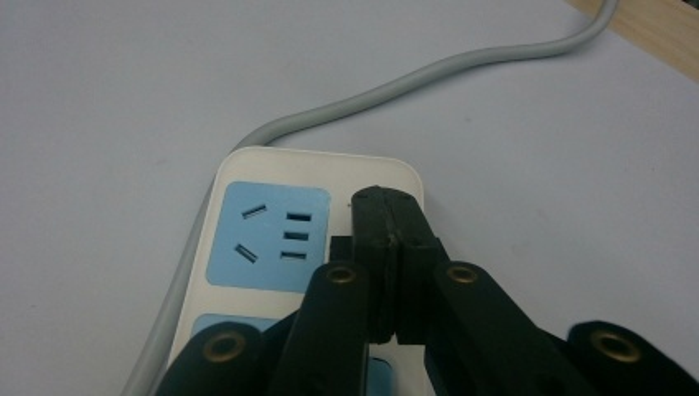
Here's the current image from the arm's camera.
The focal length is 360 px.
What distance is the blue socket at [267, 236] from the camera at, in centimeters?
10.9
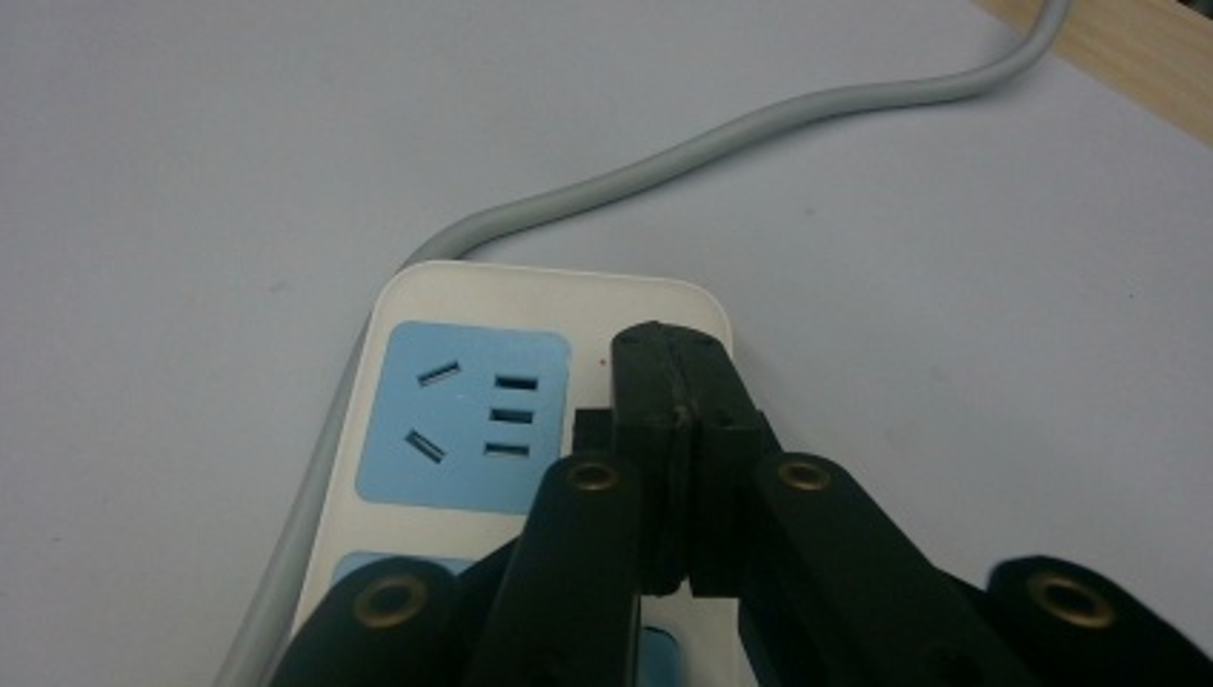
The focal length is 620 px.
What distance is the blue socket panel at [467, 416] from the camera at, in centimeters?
10.9
